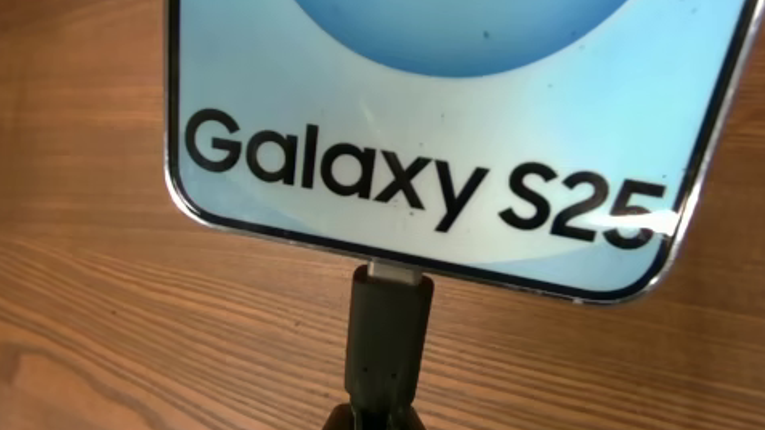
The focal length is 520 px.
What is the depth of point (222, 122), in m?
0.07
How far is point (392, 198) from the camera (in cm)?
7.2
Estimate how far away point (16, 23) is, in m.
0.59
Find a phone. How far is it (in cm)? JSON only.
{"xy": [446, 108], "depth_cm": 6.7}
